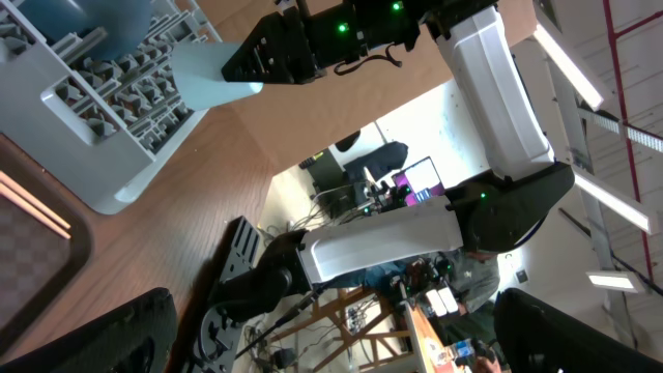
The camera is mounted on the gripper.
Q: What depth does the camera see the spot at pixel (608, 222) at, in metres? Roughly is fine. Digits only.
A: 3.74
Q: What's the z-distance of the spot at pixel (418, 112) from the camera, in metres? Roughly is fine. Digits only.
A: 3.98
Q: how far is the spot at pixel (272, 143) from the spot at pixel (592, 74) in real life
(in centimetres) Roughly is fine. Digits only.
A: 302
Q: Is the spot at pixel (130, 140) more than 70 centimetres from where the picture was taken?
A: No.
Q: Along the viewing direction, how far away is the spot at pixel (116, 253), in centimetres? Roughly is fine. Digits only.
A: 38
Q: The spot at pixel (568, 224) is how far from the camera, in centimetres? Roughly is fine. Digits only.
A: 421
